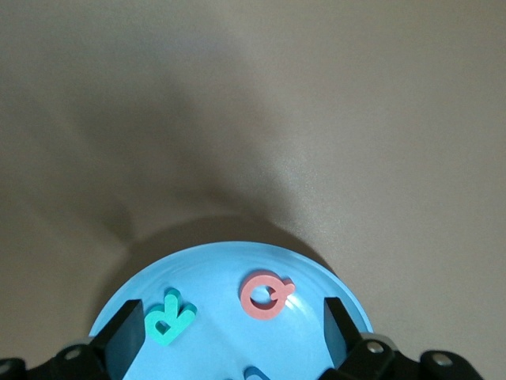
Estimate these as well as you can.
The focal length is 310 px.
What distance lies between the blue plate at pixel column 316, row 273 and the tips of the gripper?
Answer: approx 6.1 cm
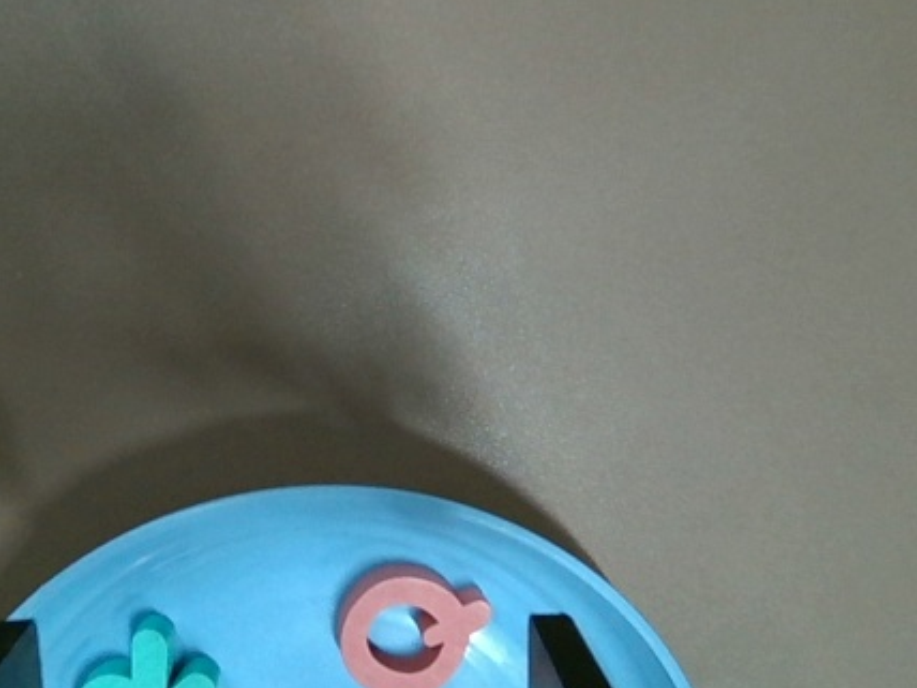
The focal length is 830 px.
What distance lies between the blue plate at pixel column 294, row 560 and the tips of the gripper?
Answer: approx 3.9 cm
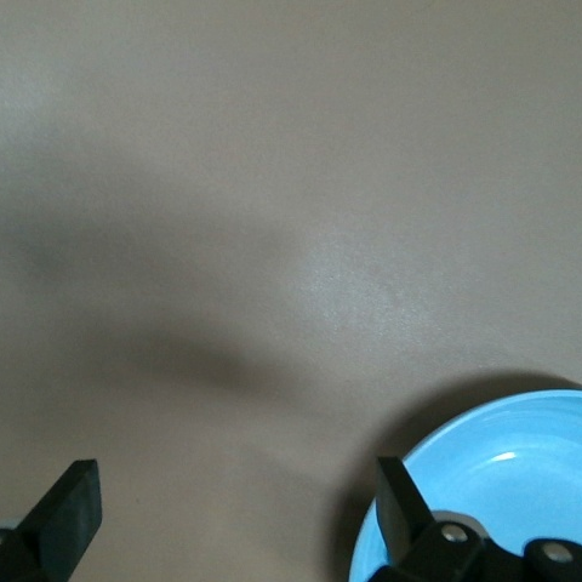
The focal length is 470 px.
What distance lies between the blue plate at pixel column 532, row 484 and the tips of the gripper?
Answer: approx 17.0 cm
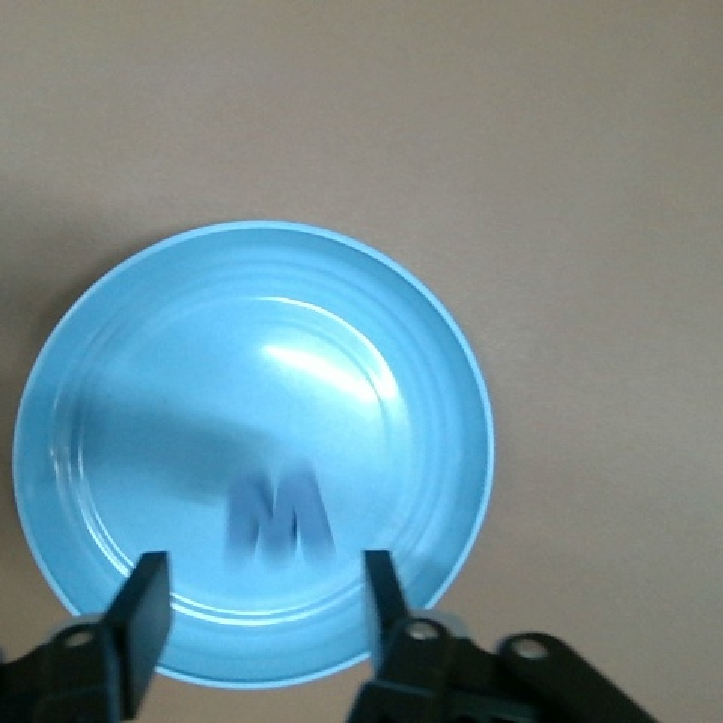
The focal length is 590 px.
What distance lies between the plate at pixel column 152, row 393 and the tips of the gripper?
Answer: approx 11.0 cm
